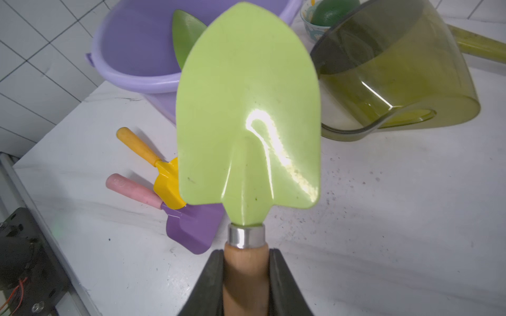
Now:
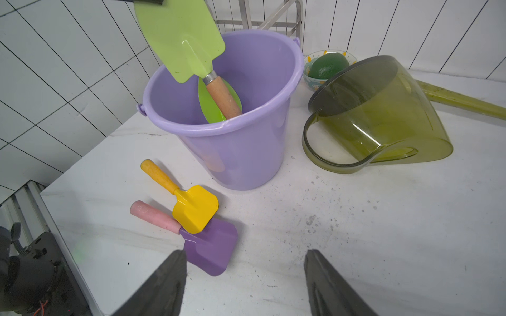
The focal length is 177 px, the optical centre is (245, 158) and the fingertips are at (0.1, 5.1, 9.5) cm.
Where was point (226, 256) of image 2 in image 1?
[212, 232]
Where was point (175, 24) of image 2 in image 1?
out of view
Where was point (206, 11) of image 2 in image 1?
out of view
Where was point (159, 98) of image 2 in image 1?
[114, 44]
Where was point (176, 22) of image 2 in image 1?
out of view
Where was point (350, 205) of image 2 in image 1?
[350, 177]
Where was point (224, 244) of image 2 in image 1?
[209, 220]
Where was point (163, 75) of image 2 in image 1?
[120, 13]
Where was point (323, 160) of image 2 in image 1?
[323, 126]
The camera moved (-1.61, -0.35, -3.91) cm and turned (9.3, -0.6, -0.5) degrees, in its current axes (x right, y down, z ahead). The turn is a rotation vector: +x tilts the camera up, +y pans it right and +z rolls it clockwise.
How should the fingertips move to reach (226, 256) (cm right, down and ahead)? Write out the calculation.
Match in image 1: (212, 232)
Lens distortion: small
With the camera's turn undone = (212, 232) rotated by (-9.3, 0.6, 0.5) degrees = (210, 268)
Disparity in x = 210 - 226 = -16 px
Pixels from centre = 210 - 245 = -35 px
Depth = (focal length × move right - pixels from centre × move ahead) / disparity = (177 × (-1.61) - (-35) × (-3.91)) / (-16) = (-284.97 - 136.85) / (-16) = -421.82 / (-16) = 26.4 cm
Right of the camera ≈ -2.8 cm
Down from the camera ≈ 13.6 cm
From the fingertips = (right, down, depth) - fingertips = (-2.8, 13.6, 26.4) - (0.1, 5.1, 9.5) = (-2.9, 8.5, 16.9) cm
Would the fingertips close on that exact spot? no
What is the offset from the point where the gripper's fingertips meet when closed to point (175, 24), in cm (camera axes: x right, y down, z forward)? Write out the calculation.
Match in image 1: out of view, so can't triangulate
Estimated depth ≈ 18.3 cm
Right of the camera ≈ -7.2 cm
Down from the camera ≈ -12.9 cm
From the fingertips = (right, down, depth) - fingertips = (-7.2, -12.9, 18.3) - (0.1, 5.1, 9.5) = (-7.3, -18.0, 8.8) cm
Would the fingertips close on that exact spot? no
